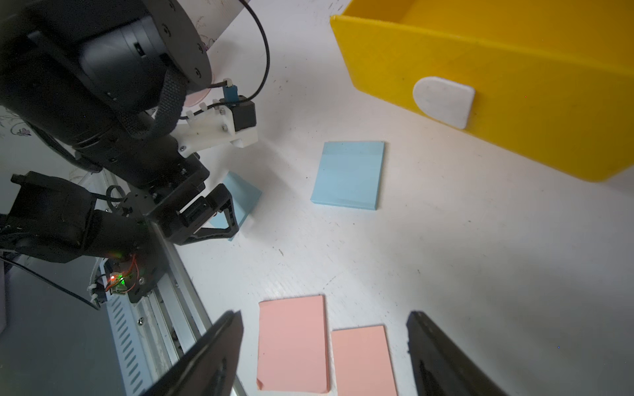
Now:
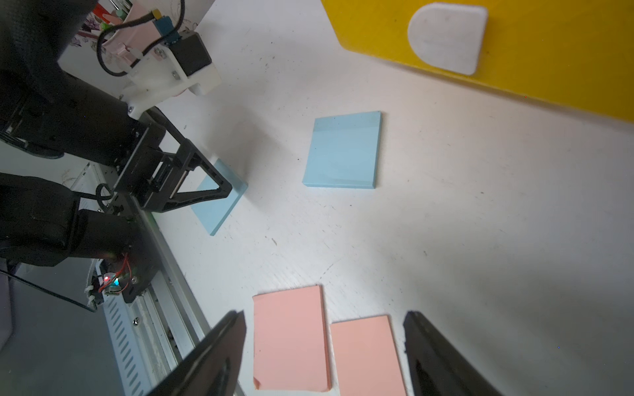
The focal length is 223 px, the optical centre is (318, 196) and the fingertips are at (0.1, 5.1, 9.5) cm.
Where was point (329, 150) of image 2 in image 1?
[336, 172]
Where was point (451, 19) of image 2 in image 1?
[447, 90]
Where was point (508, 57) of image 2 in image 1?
[491, 118]
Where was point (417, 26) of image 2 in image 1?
[421, 89]
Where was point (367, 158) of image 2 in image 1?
[370, 182]
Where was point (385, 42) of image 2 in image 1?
[393, 92]
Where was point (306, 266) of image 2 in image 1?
[310, 277]
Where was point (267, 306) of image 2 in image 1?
[272, 312]
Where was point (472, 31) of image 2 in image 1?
[463, 101]
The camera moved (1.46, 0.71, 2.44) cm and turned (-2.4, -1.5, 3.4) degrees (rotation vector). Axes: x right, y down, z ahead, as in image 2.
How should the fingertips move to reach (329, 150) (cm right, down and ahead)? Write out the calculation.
In image 1: (336, 172)
Lens distortion: small
With the camera's turn undone = (336, 172) rotated by (2.4, 1.5, -3.4) degrees = (340, 161)
Disparity in x = 340 − 329 = 11 px
Pixels from centre = 340 − 318 = 22 px
Depth = (focal length × move right − pixels from centre × move ahead) / disparity = (223 × 1.46 − 22 × 2.44) / 11 = (325.58 − 53.68) / 11 = 271.9 / 11 = 24.7 cm
Right of the camera ≈ 1.2 cm
Down from the camera ≈ -4.8 cm
Offset = (right, down, depth) − fingertips = (1.2, -4.8, 24.7) − (0.1, 5.1, 9.5) = (1.1, -9.9, 15.2) cm
Between the fingers? no
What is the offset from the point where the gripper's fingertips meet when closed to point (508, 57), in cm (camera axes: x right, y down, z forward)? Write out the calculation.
In image 1: (491, 118)
Lens distortion: small, but non-square pixels can throw off triangulation
Depth by eye ≈ 11.6 cm
Right of the camera ≈ 10.0 cm
Down from the camera ≈ -6.8 cm
Offset = (right, down, depth) − fingertips = (10.0, -6.8, 11.6) − (0.1, 5.1, 9.5) = (9.9, -11.9, 2.1) cm
Between the fingers? no
